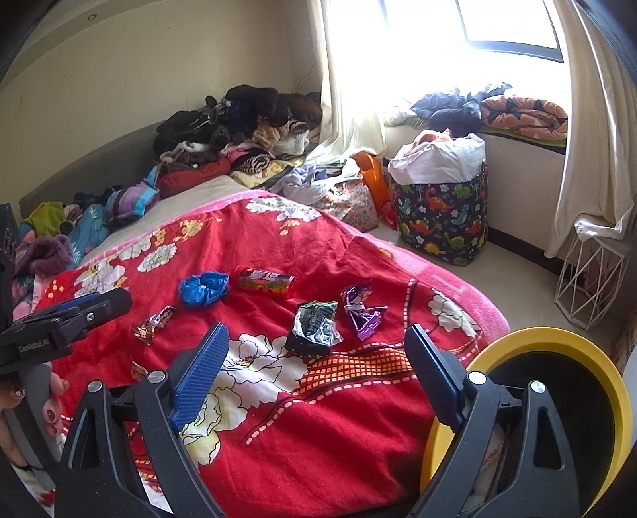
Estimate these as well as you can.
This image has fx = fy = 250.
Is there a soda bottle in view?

no

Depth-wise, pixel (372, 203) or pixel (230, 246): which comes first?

pixel (230, 246)

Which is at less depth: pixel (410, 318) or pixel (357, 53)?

pixel (410, 318)

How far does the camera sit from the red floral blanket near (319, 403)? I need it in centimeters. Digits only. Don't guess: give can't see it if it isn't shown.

19.8

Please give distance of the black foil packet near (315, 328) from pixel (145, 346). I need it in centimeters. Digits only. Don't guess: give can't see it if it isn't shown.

22.9

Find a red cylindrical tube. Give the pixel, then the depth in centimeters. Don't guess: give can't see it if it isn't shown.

(266, 280), 33.7cm

